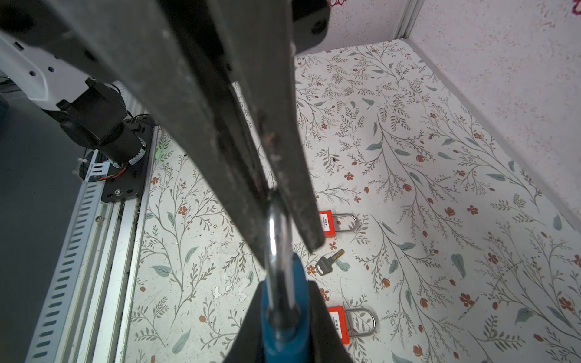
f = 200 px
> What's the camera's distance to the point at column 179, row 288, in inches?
About 12.0 in from the camera.
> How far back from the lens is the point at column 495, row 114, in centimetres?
I'd estimate 45.7 cm.
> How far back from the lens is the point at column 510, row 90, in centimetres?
Roughly 42.4 cm.
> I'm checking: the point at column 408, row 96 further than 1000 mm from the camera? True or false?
false
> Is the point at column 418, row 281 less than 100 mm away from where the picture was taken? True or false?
false
